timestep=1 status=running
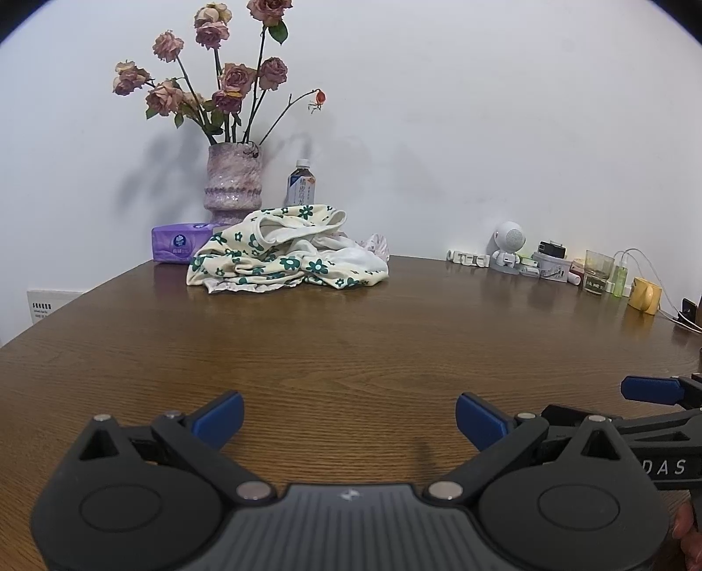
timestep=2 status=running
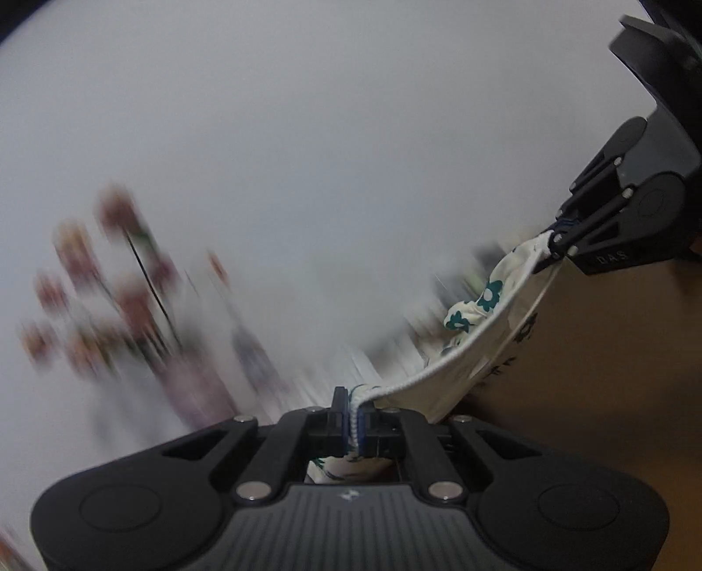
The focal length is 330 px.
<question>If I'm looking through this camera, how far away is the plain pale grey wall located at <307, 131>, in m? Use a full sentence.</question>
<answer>From the viewpoint of this photo, the plain pale grey wall located at <307, 131> is 0.628 metres away.</answer>
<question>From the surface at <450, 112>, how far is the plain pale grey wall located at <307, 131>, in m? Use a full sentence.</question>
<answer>A straight line from the surface at <450, 112> to the plain pale grey wall located at <307, 131> would be 0.370 metres long.</answer>
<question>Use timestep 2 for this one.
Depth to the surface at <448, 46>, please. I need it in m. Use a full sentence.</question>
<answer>The estimated depth of the surface at <448, 46> from the camera is 0.654 metres.</answer>
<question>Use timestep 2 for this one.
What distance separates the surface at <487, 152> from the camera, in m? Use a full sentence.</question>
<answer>Measured from the camera, the surface at <487, 152> is 0.714 metres away.</answer>
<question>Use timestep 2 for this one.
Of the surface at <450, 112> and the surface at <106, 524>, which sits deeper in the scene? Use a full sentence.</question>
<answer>As for the surface at <450, 112> and the surface at <106, 524>, the farther away is the surface at <450, 112>.</answer>
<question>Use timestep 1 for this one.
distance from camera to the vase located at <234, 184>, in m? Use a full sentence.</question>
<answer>The vase located at <234, 184> is at a depth of 0.603 metres.</answer>
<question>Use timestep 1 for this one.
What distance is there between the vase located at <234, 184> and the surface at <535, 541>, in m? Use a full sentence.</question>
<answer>The straight-line distance between the vase located at <234, 184> and the surface at <535, 541> is 0.699 metres.</answer>
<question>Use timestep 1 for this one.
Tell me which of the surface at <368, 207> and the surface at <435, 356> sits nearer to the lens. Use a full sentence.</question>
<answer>Measured from the camera, the closer of the surface at <368, 207> and the surface at <435, 356> is the surface at <435, 356>.</answer>
